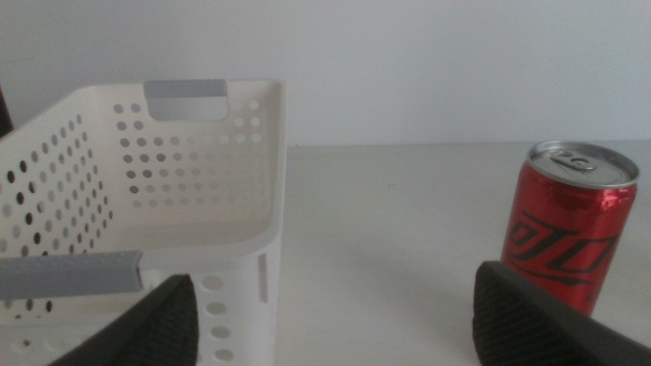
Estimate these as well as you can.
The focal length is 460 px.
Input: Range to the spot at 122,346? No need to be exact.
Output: 3 inches.
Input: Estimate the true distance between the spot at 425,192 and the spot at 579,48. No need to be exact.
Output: 11 inches.
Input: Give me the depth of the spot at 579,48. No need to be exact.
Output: 23 inches.
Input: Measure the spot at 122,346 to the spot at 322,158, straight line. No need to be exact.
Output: 21 inches.
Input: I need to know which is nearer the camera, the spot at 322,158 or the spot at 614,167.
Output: The spot at 614,167.
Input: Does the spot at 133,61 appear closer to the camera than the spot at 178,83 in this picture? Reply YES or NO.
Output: NO.
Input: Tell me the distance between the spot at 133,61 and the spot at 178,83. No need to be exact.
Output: 8 inches.
